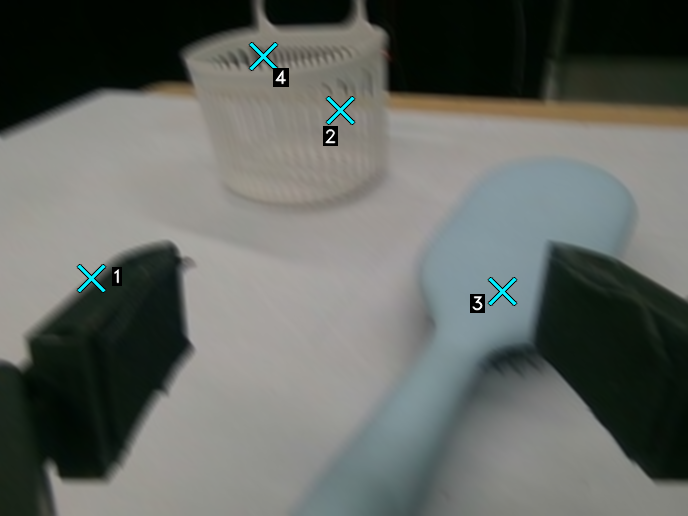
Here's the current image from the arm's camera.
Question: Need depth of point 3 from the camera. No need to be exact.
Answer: Around 18 cm.

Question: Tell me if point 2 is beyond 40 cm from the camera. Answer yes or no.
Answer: no

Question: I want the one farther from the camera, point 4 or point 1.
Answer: Point 4.

